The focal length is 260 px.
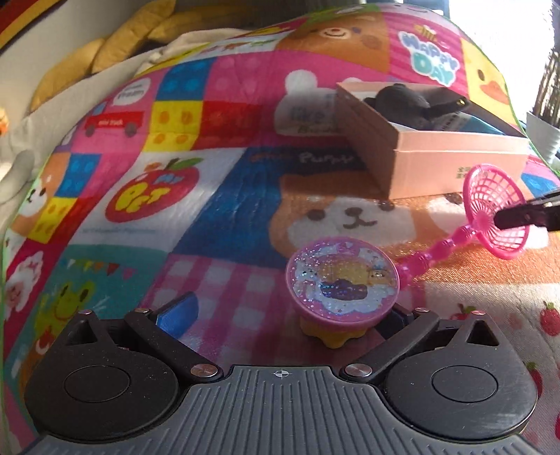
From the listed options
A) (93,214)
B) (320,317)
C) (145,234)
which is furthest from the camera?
(93,214)

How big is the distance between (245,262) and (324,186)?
11.5cm

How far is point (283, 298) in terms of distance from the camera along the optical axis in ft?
0.524

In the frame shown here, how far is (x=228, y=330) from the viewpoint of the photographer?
0.472ft

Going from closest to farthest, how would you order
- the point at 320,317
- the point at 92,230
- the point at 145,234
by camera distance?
the point at 320,317 < the point at 145,234 < the point at 92,230

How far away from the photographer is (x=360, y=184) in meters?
0.247

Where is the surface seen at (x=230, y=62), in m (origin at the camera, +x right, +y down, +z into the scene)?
(-0.080, -0.269, 0.349)

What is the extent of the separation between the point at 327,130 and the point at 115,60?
0.915m

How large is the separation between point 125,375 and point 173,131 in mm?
407

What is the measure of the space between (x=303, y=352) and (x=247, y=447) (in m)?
0.098

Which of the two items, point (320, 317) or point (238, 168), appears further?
point (238, 168)

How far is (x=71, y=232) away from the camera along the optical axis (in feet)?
0.869

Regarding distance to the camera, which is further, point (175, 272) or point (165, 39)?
point (165, 39)

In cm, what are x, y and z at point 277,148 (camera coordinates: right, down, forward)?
(-0.4, -10.6, 32.5)

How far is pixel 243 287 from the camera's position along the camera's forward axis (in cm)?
16.8

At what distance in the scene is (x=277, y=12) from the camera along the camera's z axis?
783mm

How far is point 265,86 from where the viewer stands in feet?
1.153

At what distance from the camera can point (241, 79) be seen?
35.0cm

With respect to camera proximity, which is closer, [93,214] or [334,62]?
[93,214]

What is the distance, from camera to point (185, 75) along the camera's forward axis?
14.18 inches

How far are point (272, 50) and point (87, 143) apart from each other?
374 millimetres

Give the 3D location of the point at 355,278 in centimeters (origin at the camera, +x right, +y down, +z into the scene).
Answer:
(3.2, 2.0, 10.7)

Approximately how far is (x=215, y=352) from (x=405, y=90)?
327 millimetres
